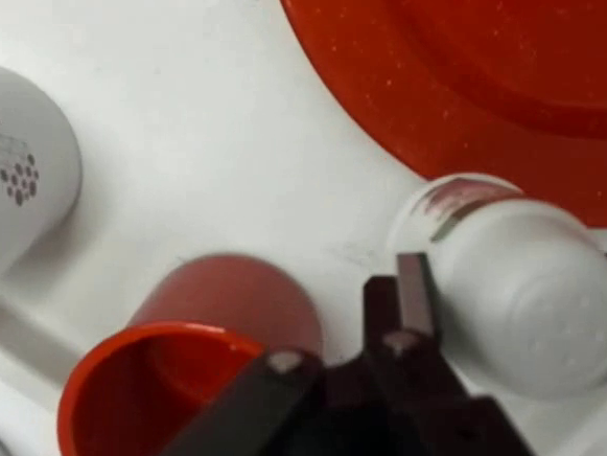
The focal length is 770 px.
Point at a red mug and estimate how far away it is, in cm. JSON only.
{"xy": [228, 309], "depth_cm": 27.2}
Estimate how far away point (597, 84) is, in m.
0.30
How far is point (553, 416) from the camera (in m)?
0.33
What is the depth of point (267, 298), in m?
0.30
